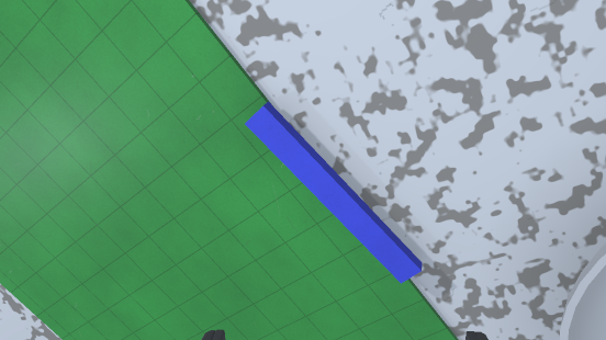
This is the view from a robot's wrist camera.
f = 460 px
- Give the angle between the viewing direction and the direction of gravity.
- about 29°
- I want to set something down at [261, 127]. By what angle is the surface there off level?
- about 0°
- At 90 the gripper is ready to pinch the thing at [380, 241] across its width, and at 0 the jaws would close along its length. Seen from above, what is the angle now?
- about 46°
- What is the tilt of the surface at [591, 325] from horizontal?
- about 41°
